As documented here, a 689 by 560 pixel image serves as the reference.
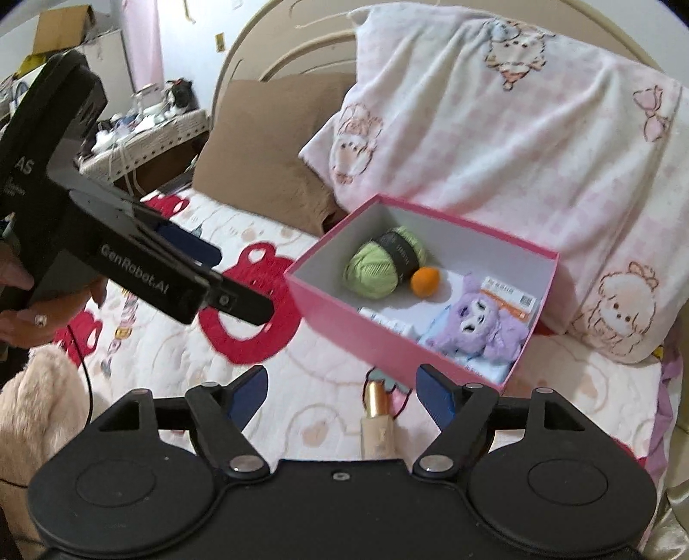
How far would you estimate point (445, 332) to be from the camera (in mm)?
367

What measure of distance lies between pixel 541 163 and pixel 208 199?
31.49 inches

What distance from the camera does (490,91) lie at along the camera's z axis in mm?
314

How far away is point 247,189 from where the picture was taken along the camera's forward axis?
27.04 inches

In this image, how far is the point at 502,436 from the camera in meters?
0.28

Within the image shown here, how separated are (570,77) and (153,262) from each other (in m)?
0.44

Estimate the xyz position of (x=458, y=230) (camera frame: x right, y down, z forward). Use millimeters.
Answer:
(162, -93, 412)

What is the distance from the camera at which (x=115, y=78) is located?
68.46 inches

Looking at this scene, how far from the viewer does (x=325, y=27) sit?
1.708 ft

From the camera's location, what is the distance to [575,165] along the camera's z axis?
0.28 metres

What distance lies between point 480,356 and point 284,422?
0.828 feet

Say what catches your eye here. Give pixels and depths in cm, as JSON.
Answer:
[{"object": "cluttered side table", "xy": [147, 125], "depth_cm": 121.7}, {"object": "small orange ball", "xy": [424, 281], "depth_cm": 43.6}, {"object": "green yarn ball", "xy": [379, 269], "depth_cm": 42.9}, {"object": "purple plush toy", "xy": [478, 323], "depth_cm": 34.8}, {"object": "gold cap", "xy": [379, 410], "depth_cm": 34.2}, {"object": "pink box", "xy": [345, 328], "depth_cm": 37.3}]

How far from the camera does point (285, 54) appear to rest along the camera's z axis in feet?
2.11

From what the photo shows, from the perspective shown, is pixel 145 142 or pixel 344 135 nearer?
pixel 344 135

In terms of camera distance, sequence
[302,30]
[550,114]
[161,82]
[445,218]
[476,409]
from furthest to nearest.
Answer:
1. [161,82]
2. [302,30]
3. [445,218]
4. [550,114]
5. [476,409]

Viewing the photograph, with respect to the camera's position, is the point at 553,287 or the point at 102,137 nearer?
the point at 553,287

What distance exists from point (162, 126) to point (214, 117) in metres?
0.36

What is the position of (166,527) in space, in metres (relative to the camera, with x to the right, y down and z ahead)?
(-0.028, 0.036, 0.036)
